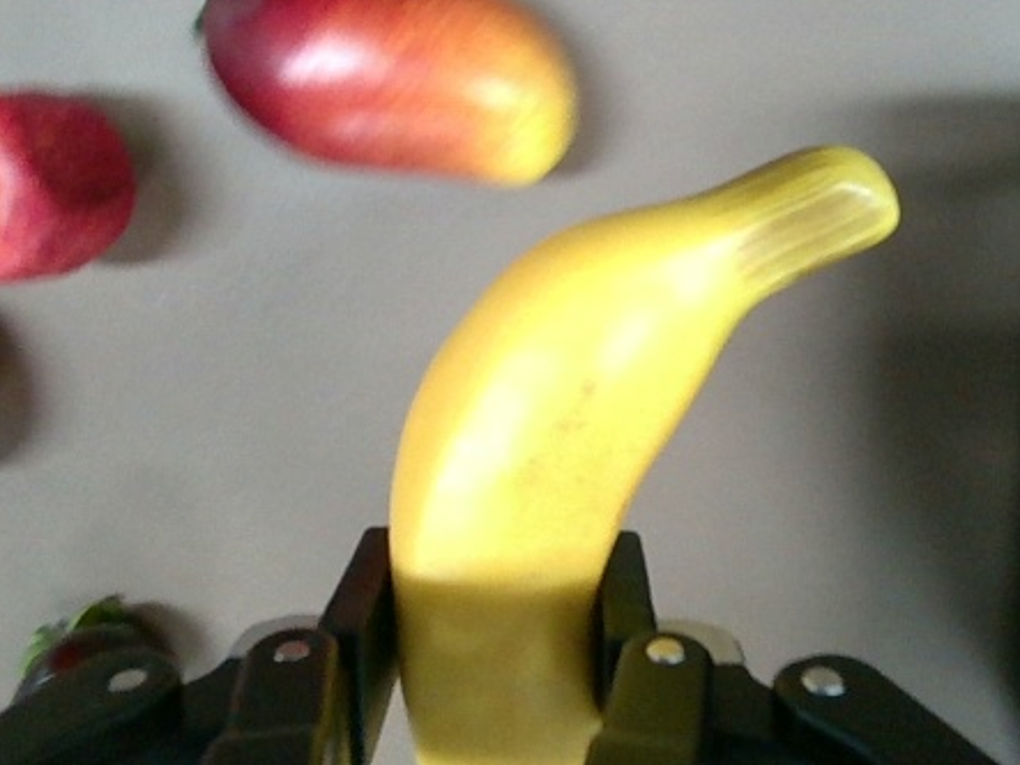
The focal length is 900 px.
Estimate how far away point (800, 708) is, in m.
0.105
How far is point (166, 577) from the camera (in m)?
0.371
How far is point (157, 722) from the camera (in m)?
0.106
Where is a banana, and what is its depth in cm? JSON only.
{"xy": [572, 372], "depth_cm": 12.7}
